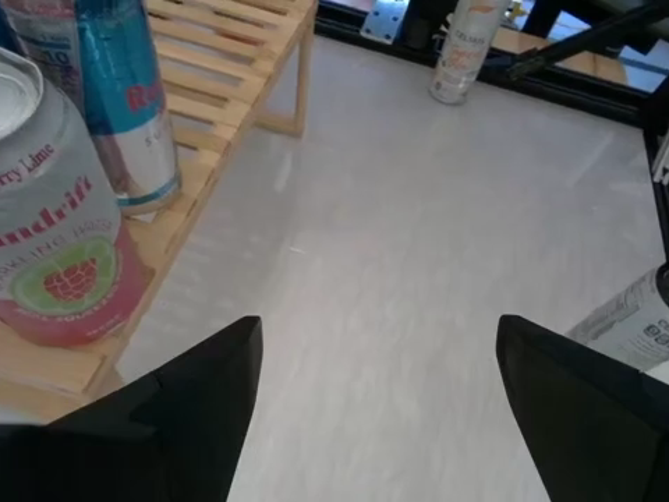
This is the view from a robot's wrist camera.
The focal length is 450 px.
Q1. The blue can at x=123, y=96 is staying where it is; to get the pink raspberry-lime can at x=3, y=209 there, must it go farther from the camera or closer to it?
[a] farther [b] closer
A1. a

Q2. To withdraw sideways from the blue can at x=123, y=96, should the gripper move to the left or to the right?
[a] left [b] right
A2. b

Q3. Which way, right or left, must a person slide the pink raspberry-lime can at x=3, y=209 in this image to put it in line with the gripper?
[a] right [b] left
A3. a

